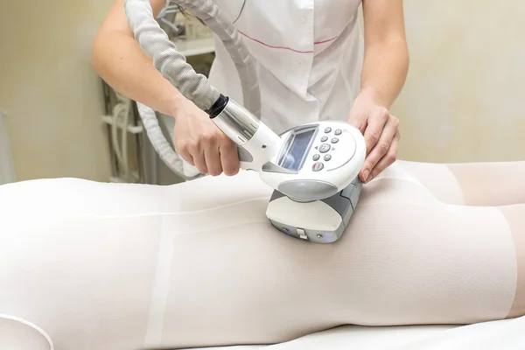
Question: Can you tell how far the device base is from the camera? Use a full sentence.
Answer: The z-distance from the camera to the device base is 1.168 meters.

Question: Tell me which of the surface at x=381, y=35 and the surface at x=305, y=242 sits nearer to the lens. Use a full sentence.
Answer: Of the surface at x=381, y=35 and the surface at x=305, y=242, nearest the camera position is the surface at x=305, y=242.

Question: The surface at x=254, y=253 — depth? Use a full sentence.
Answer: The surface at x=254, y=253 lies at roughly 1.197 meters from the camera.

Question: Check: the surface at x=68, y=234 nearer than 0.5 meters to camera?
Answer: No

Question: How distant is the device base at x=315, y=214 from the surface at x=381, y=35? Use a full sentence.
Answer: The distance from the surface at x=381, y=35 to the device base at x=315, y=214 is 0.601 meters.

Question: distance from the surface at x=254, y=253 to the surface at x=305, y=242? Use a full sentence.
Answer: As the crow flies, the surface at x=254, y=253 to the surface at x=305, y=242 is 0.080 meters.

